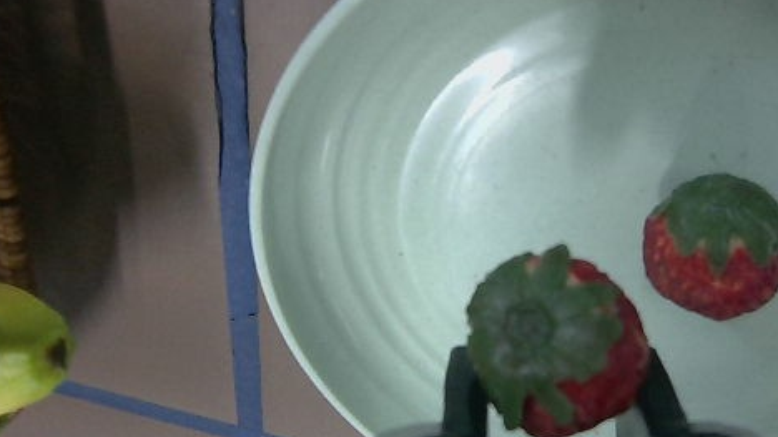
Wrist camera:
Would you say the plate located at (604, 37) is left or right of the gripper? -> right
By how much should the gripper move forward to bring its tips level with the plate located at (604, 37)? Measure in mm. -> 20
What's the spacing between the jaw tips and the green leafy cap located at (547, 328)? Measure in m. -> 0.040
